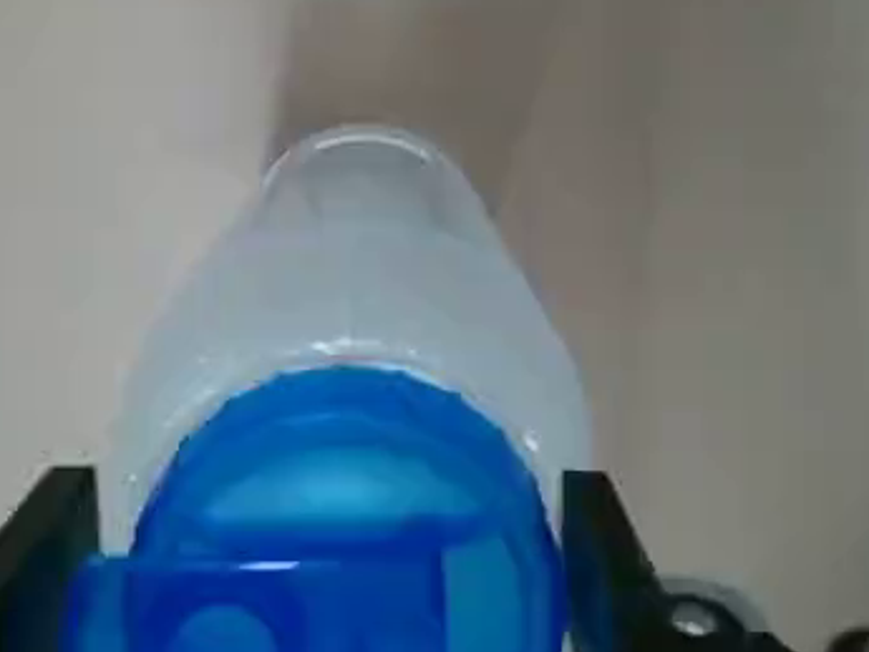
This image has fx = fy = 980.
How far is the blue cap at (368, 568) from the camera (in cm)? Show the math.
True size ≈ 6.3 cm
Opposite edges: (84, 568), (560, 568)
Apparent size = 560 - 84 = 476 px
Depth = focal length · true size / apparent size = 980 · 6.3 / 476 = 13.0 cm
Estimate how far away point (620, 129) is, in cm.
36.6
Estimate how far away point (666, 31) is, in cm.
36.1
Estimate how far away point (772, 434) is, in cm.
38.4
